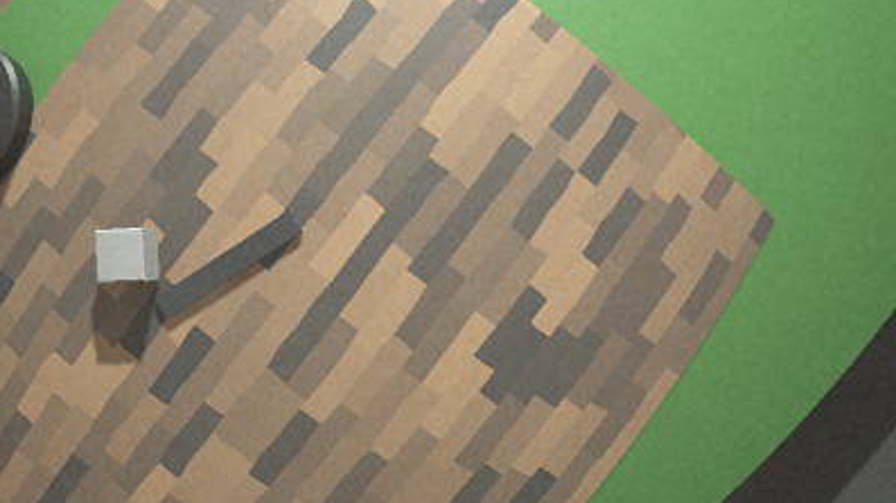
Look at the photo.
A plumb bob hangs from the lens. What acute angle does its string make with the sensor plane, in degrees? approx. 81 deg
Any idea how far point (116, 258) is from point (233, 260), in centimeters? approx. 6 cm
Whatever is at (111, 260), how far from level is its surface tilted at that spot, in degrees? approx. 0 deg
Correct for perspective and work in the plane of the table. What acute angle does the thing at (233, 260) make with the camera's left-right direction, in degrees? approx. 33 deg
